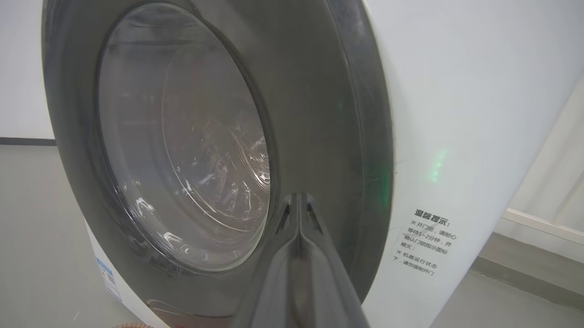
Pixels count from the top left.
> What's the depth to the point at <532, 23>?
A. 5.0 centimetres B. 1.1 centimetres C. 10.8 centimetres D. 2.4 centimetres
C
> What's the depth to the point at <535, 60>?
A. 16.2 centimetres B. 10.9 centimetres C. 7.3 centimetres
B
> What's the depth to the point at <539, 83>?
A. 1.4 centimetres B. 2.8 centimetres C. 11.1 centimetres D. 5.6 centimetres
C
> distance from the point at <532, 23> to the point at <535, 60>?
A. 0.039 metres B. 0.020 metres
B
